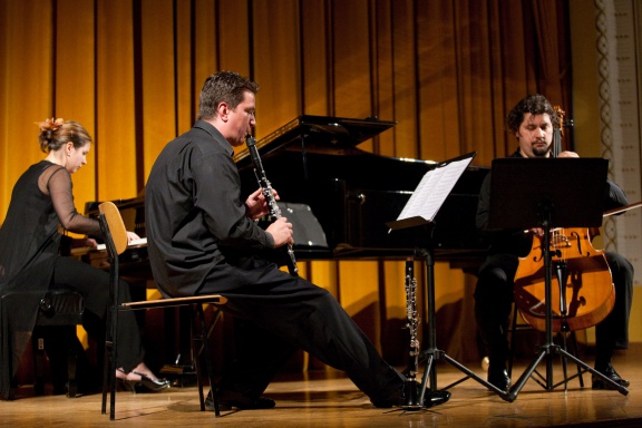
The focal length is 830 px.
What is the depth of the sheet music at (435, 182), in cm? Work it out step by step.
Edges: (396, 219), (474, 154)
Actual size: about 39.6 cm
Size in pixels = sqrt((474 - 396)^2 + (219 - 154)^2) = 102 px
Depth = focal length * actual size / size in pixels = 830 * 39.6 / 102 = 322.2 cm
